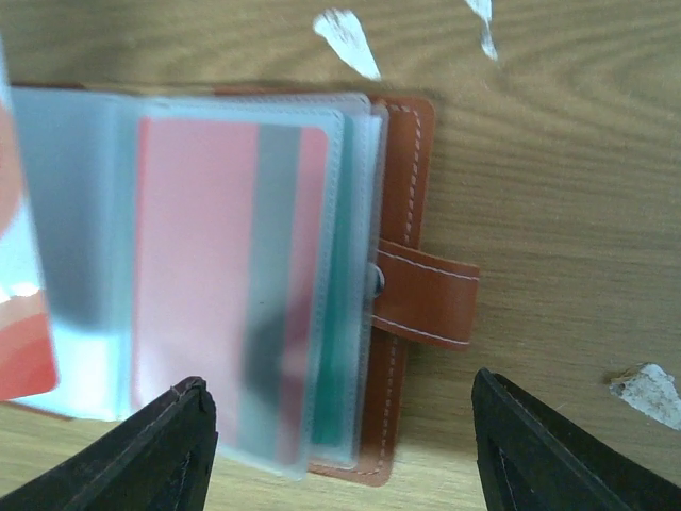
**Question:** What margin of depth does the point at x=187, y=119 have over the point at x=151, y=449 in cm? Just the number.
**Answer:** 3.4

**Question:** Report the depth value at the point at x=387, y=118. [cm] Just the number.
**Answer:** 9.7

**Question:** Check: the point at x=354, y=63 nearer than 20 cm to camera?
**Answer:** yep

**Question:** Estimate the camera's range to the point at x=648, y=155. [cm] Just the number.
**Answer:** 9.9

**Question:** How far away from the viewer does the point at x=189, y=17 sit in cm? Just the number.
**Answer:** 11.7

